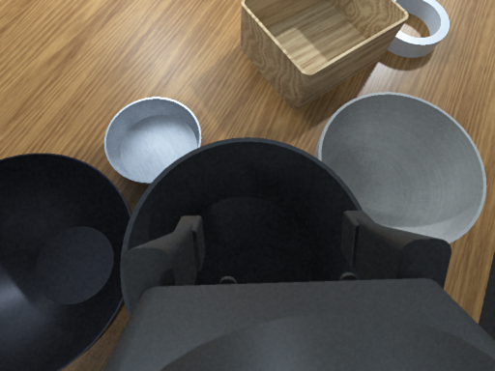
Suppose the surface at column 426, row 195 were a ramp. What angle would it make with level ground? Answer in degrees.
54°

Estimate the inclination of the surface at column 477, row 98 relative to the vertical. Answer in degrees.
90°

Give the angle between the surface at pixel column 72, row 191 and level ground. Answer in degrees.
55°

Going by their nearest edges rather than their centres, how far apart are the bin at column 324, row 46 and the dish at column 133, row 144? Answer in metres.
0.12 meters

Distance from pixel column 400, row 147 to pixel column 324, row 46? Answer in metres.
0.18 meters

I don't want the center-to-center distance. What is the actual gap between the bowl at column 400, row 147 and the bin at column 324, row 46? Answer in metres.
0.05 meters

